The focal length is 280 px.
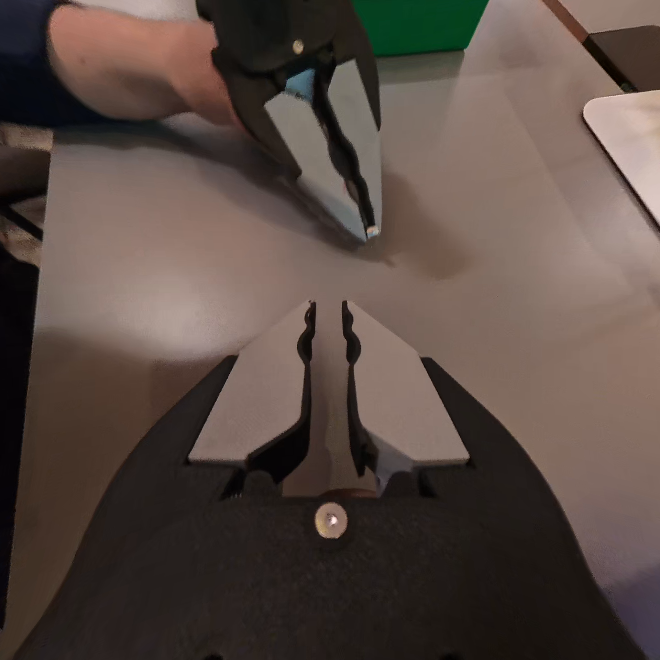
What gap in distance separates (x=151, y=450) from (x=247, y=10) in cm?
20.9

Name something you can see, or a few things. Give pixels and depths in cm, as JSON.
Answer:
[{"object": "green box", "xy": [418, 25], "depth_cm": 28.6}]

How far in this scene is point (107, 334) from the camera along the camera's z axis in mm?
200

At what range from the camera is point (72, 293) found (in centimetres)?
21.0

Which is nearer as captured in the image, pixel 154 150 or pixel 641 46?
pixel 154 150

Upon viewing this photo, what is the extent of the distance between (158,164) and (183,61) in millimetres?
87

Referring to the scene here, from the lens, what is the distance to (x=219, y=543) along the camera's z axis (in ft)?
0.15

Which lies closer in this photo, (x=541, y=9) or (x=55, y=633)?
(x=55, y=633)

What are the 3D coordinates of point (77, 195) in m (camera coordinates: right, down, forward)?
(-0.219, -0.116, 0.240)

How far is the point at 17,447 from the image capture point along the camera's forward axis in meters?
0.24

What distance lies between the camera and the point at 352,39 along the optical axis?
0.16 m

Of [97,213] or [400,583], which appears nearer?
[400,583]

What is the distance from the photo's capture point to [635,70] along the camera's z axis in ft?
1.02

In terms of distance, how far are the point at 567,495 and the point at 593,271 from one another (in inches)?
6.78

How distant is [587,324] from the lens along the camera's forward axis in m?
0.21

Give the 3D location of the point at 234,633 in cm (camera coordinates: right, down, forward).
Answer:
(-1.3, 4.2, 3.8)

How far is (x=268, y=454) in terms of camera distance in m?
0.07

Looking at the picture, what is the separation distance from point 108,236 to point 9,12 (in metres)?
0.18
